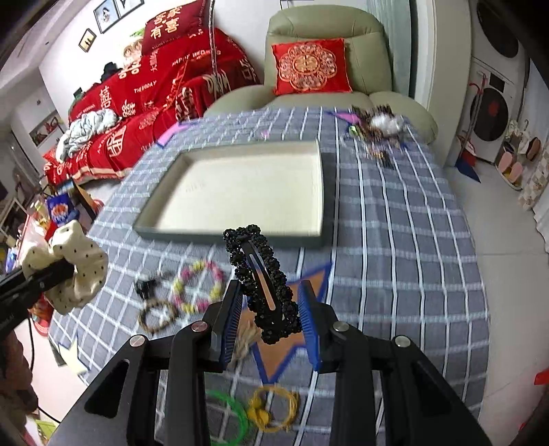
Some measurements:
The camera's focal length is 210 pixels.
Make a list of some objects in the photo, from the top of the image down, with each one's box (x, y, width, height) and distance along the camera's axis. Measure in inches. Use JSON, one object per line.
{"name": "red cushion", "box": [272, 38, 80, 57], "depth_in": 31.5}
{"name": "white rectangular tray", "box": [134, 141, 190, 106], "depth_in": 13.1}
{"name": "colorful beaded bracelet", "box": [172, 259, 51, 55], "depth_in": 10.4}
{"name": "black claw clip", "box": [134, 278, 23, 23], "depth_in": 10.0}
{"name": "brown hair tie", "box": [138, 298, 39, 37], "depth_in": 9.8}

